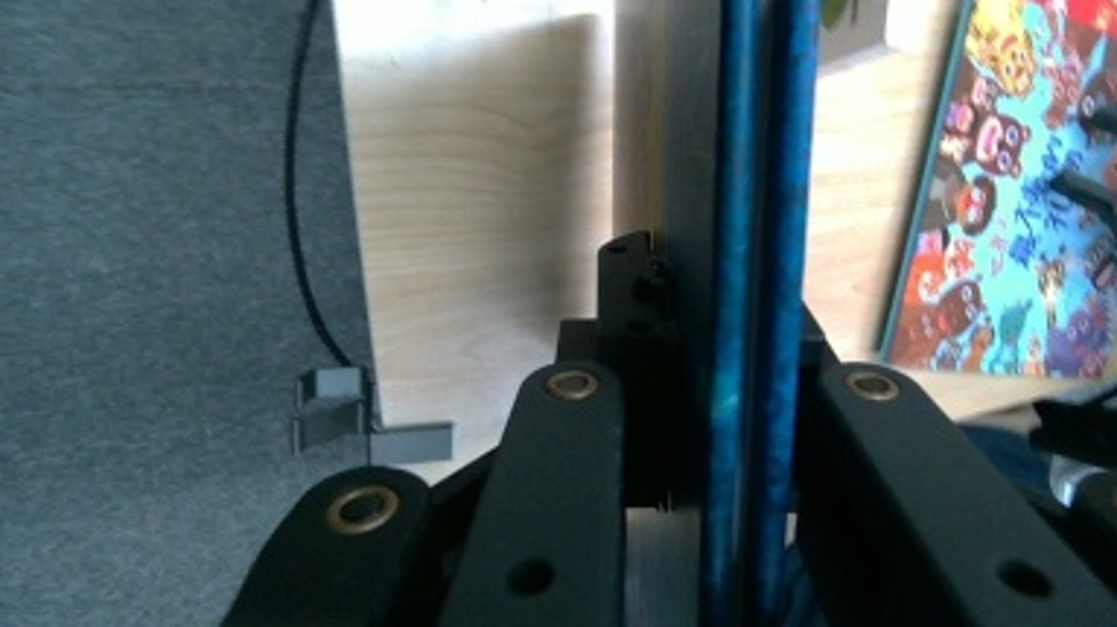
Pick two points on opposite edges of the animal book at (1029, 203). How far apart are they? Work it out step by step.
True span ~ 26.3 cm
Opposite edges: (982, 371), (1080, 26)
Apparent span = sqrt((1080 - 982)**2 + (371 - 26)**2) = 359 px
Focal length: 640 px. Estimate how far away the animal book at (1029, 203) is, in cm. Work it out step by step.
Distance = focal length * true span / apparent span = 640 * 26.3 / 359 = 46.9 cm
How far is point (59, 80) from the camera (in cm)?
76.8
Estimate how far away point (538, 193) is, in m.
0.350
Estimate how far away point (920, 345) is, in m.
0.458
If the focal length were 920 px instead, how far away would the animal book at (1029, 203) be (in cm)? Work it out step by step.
Distance = focal length * true span / apparent span = 920 * 26.3 / 359 = 67.4 cm
